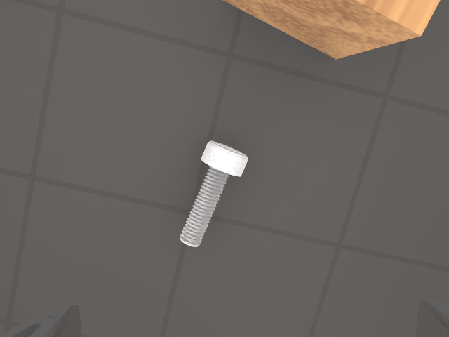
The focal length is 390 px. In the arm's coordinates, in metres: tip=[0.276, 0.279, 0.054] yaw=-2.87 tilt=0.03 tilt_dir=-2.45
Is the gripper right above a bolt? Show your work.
Bolt: pixel (212, 188)
Going straight down, the gripper lands at: (236, 264)
Error right in the picture ≈ -0.010 m
Error up in the picture ≈ 0.033 m
Picture right, in the arm's axes = (cos(yaw), sin(yaw)) = (cos(-2.87), sin(-2.87)) = (-0.963, -0.268)
Picture up, in the arm's axes = (-sin(yaw), cos(yaw)) = (0.268, -0.963)
Move = error right × picture right + error up × picture up = -0.010 × (-0.963, -0.268) + 0.033 × (0.268, -0.963) = (0.018, -0.029) m
Target = tip + move = (0.276, 0.279) + (0.018, -0.029) = (0.294, 0.250) m
Distance to move = √(0.018² + (-0.029)²) = 0.034 m
Lined up (within 0.02 m)? 0.034 ≥ 0.02, so no
